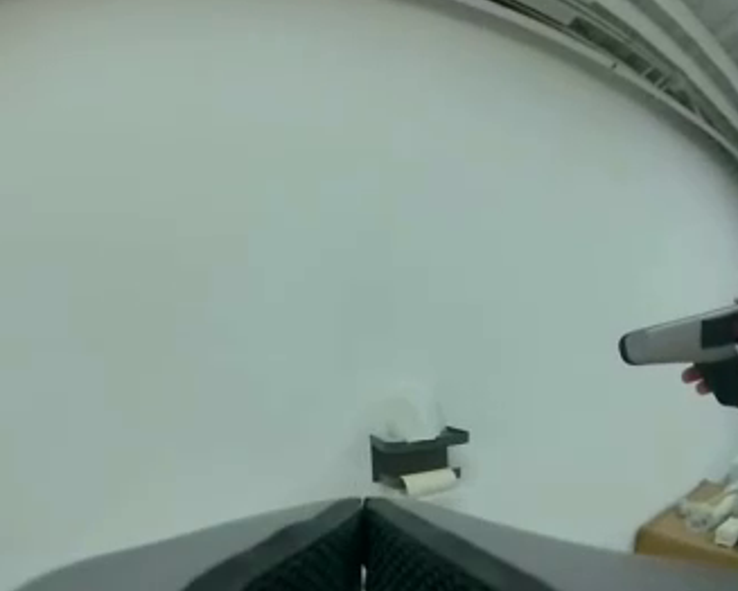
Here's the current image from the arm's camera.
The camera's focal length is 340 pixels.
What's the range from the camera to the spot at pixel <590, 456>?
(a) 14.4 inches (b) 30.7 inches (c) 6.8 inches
b
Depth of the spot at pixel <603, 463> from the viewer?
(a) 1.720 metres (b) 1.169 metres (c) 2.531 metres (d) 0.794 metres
d
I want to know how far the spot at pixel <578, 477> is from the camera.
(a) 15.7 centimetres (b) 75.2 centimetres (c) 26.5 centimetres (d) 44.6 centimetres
b
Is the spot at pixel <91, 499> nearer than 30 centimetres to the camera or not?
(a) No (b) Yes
a
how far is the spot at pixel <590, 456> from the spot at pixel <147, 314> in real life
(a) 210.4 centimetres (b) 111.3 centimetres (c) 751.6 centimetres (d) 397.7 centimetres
b
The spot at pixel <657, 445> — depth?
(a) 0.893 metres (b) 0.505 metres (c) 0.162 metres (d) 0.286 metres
a
